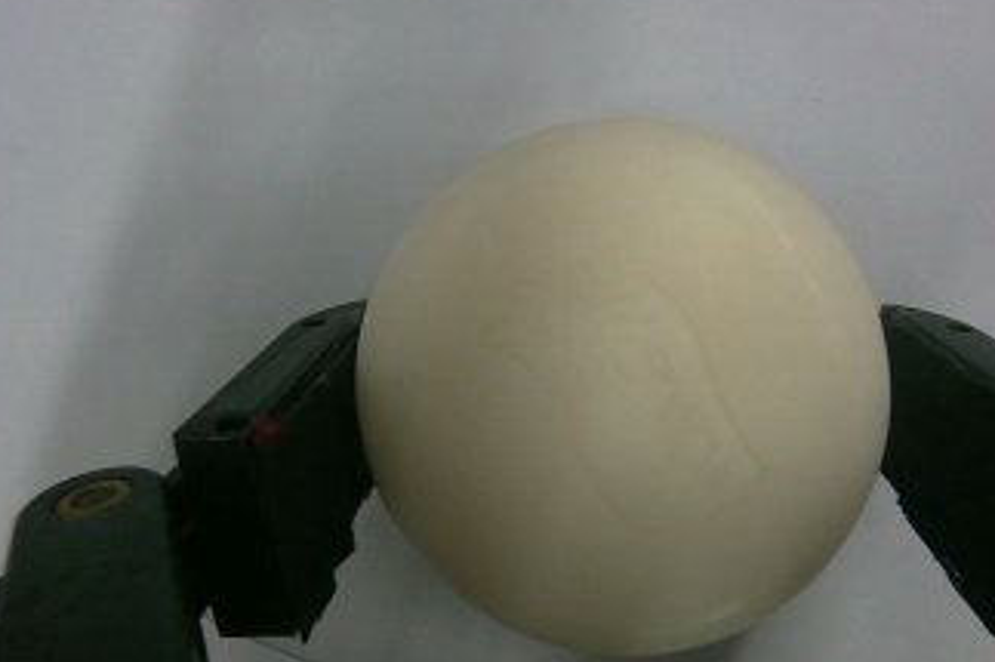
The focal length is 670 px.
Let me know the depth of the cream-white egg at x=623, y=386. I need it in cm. Roughly 6.7 centimeters.
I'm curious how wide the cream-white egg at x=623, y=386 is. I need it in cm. Something like 5.6 centimeters.
